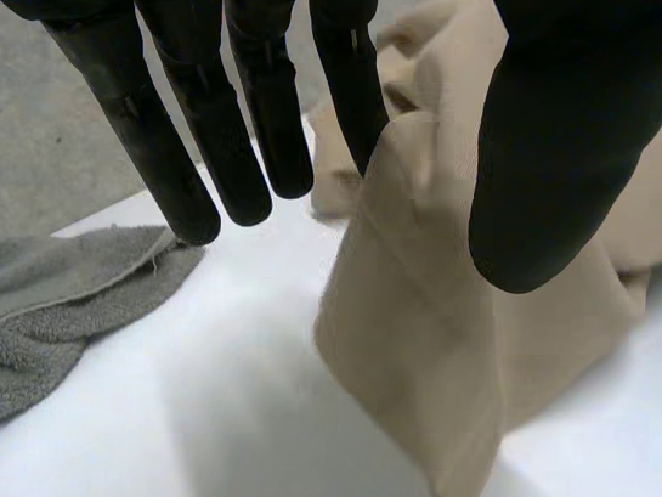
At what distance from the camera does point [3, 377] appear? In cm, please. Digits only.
27.8
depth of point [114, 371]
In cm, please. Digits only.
28.5
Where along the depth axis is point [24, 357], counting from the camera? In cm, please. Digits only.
28.2
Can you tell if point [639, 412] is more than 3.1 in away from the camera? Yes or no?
yes
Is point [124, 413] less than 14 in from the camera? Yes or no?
yes
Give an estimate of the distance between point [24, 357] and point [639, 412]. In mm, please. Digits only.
317
